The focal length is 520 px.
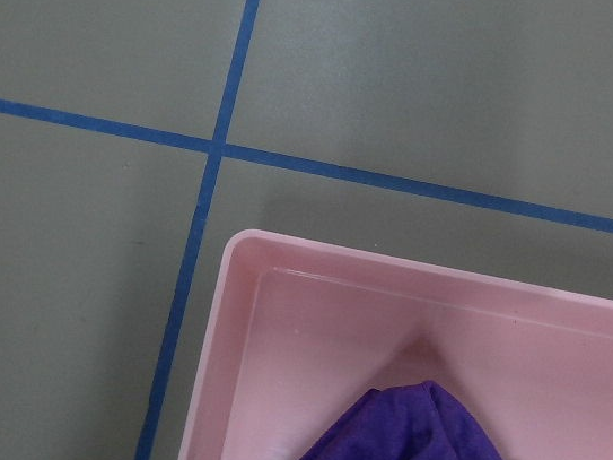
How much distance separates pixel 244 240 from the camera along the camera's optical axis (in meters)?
0.269

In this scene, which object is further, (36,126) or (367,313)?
(36,126)

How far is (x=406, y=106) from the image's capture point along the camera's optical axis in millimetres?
389

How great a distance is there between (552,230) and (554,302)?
111 mm

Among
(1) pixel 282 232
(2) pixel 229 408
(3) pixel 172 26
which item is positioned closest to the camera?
(2) pixel 229 408

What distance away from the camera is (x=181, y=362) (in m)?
0.359

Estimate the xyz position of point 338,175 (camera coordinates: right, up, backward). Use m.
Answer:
(0.023, 0.040, -0.381)

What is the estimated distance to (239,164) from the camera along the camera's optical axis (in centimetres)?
38.2

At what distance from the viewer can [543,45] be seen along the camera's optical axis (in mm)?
398

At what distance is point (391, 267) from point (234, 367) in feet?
0.425

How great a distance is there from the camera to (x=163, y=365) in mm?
359

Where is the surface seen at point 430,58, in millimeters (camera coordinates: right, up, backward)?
(94, 130, -395)

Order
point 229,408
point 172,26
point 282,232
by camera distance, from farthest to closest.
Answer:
point 172,26 → point 282,232 → point 229,408

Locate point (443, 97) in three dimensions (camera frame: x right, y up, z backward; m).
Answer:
(0.102, 0.099, -0.391)

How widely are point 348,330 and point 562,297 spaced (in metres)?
0.142

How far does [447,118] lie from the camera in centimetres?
38.8

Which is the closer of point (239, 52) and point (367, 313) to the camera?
point (367, 313)

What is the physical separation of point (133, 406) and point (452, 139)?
293mm

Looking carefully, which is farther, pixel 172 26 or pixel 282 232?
pixel 172 26

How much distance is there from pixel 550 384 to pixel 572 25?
10.58 inches

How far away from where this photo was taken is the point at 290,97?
1.280 feet

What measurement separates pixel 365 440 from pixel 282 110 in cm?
23.4

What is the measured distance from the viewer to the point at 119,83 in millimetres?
392
